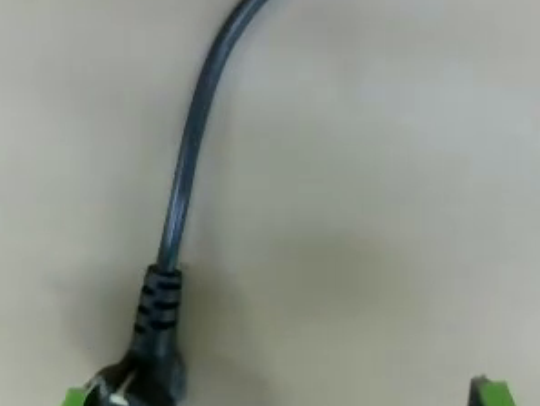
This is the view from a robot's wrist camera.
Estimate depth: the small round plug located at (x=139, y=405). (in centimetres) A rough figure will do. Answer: I'd say 20 centimetres.
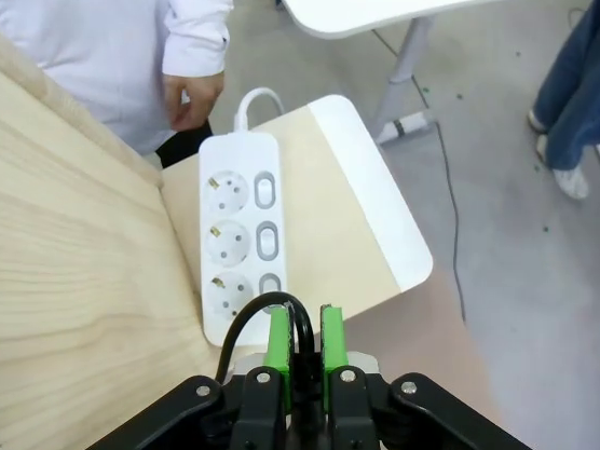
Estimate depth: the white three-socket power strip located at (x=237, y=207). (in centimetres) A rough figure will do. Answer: I'd say 32 centimetres.
